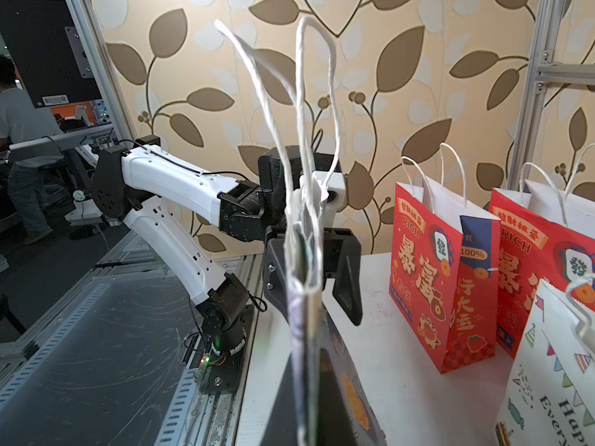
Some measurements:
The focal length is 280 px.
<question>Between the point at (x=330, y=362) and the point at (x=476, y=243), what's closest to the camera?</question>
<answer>point at (x=330, y=362)</answer>
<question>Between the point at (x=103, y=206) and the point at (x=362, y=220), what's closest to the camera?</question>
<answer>point at (x=103, y=206)</answer>
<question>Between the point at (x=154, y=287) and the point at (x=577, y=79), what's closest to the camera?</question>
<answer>point at (x=577, y=79)</answer>
